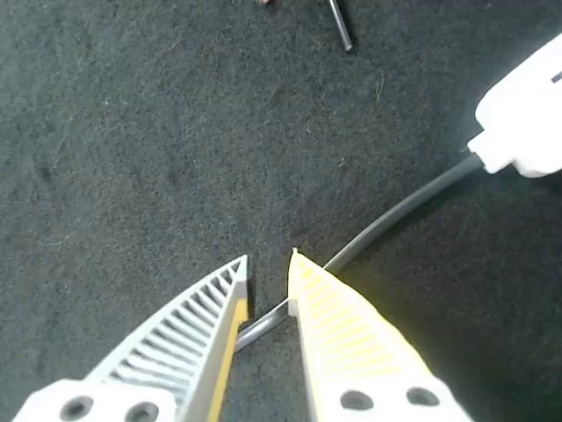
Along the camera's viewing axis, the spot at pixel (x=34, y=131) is 178mm out.
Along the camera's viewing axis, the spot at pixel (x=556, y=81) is 98mm out.
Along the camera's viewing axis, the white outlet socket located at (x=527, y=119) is 102mm out.
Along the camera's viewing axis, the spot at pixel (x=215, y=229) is 150mm out.
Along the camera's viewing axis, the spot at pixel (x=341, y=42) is 139mm out.
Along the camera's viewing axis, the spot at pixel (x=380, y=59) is 135mm out.
